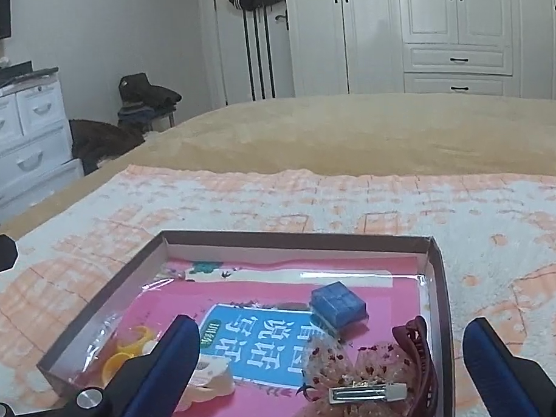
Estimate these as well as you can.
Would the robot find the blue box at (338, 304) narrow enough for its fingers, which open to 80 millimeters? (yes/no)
yes
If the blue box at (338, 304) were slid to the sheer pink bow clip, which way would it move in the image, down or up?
down
